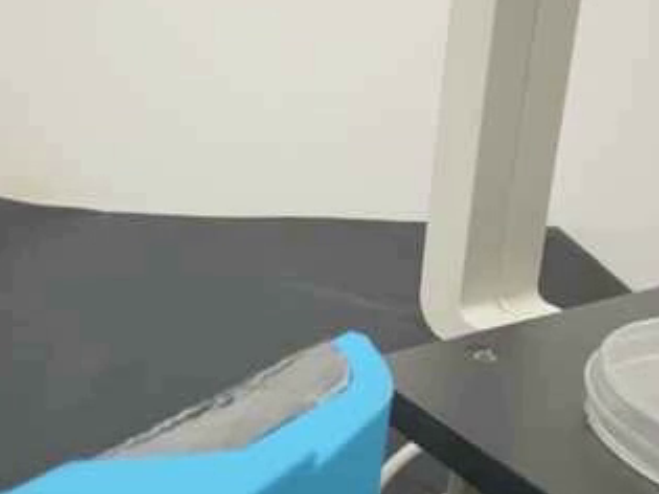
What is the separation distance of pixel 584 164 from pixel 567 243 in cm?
8.7

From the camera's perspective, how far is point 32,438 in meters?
0.539

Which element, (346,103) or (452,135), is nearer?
(452,135)

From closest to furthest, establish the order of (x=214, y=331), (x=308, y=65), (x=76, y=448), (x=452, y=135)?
(x=452, y=135), (x=76, y=448), (x=214, y=331), (x=308, y=65)

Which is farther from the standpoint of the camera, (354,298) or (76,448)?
(354,298)

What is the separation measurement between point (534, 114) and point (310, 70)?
64.8 centimetres

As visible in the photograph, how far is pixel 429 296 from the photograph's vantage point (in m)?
0.342

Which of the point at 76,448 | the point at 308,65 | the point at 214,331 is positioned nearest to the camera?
the point at 76,448

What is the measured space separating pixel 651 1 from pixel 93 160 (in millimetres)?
586

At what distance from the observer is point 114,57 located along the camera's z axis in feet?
3.063

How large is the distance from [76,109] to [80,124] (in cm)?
1.6

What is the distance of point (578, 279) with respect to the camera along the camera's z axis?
861 millimetres

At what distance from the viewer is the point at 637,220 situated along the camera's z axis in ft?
3.262

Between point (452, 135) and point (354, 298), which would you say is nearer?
point (452, 135)

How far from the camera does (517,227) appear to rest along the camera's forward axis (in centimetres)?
33.3

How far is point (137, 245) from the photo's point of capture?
0.873 meters

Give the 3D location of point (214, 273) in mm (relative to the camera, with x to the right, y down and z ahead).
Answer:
(-105, 24, 820)

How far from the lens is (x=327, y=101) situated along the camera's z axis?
96.2cm

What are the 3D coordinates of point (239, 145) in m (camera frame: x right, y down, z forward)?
(-0.097, -0.109, 0.972)

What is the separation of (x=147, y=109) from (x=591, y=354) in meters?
0.743

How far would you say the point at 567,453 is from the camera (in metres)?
0.232

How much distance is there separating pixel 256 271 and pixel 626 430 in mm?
616

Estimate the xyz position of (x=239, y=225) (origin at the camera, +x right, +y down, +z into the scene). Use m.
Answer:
(-0.095, -0.023, 0.955)
